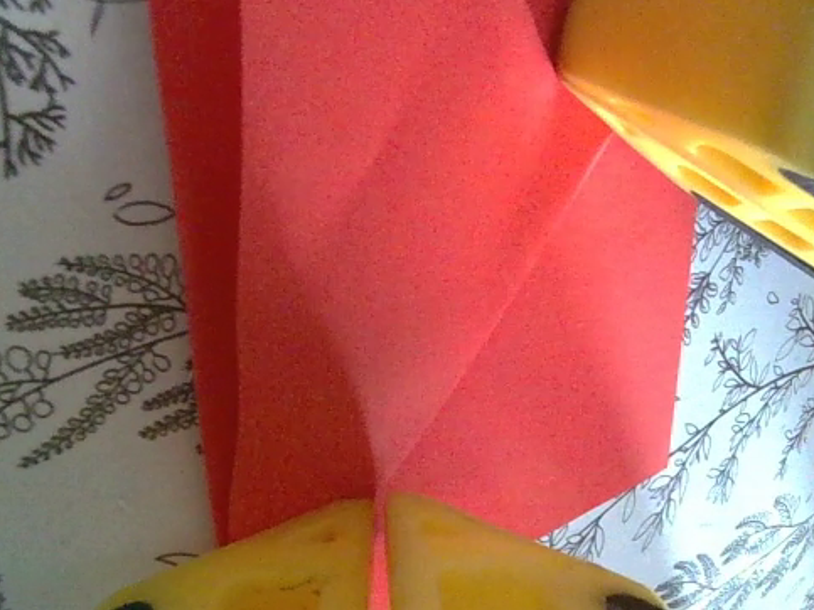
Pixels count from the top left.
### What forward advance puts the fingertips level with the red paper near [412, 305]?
0.011 m

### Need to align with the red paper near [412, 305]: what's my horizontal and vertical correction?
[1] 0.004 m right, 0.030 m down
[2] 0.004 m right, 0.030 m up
2

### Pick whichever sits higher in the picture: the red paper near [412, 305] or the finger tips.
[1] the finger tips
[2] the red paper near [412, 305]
2

